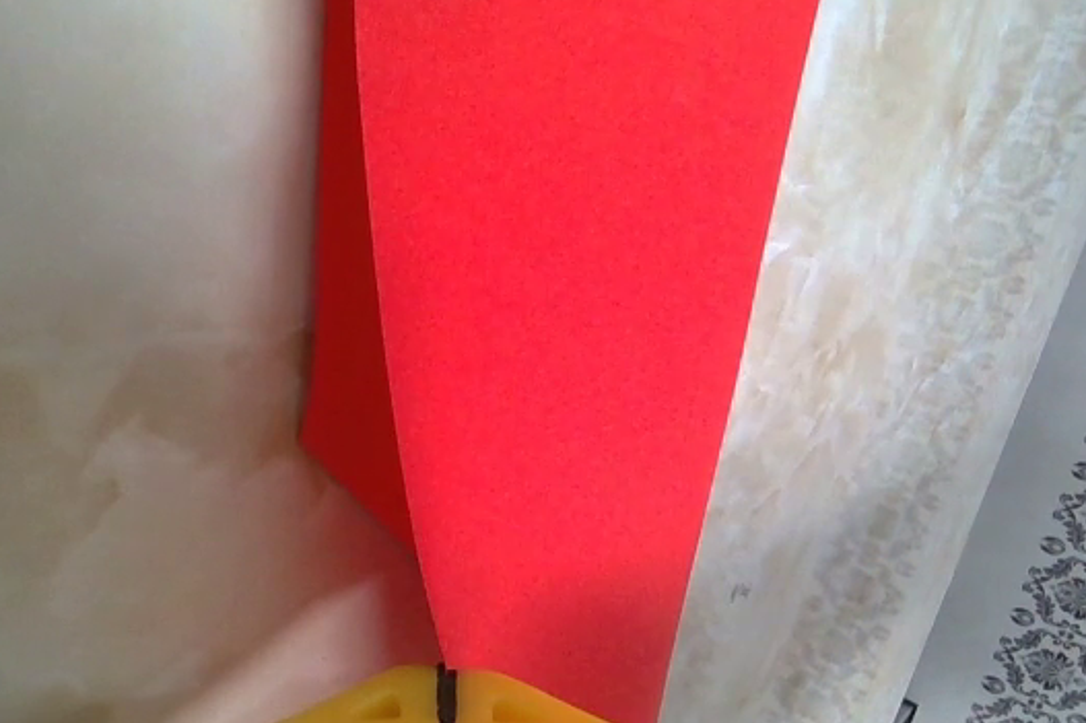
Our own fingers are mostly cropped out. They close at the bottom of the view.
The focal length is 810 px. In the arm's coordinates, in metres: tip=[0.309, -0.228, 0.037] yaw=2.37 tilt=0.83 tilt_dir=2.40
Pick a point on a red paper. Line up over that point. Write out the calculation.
Red paper: at (582, 79)
Spot straight below the gripper: (321, 624)
Offset right in the image ≈ 0.043 m
Offset up in the image ≈ 0.067 m
Image right, in the arm's axes = (cos(yaw), sin(yaw)) = (cos(2.37), sin(2.37)) = (-0.717, 0.697)
Image up, in the arm's axes = (-sin(yaw), cos(yaw)) = (-0.697, -0.717)
Move = offset right × image right + offset up × image up = 0.043 × (-0.717, 0.697) + 0.067 × (-0.697, -0.717) = (-0.078, -0.018) m
Target = tip + move = (0.309, -0.228) + (-0.078, -0.018) = (0.231, -0.246) m
Length of the move = √((-0.078)² + (-0.018)²) = 0.080 m
Lined up to begin with (within 0.02 m)? 0.080 ≥ 0.02, so no
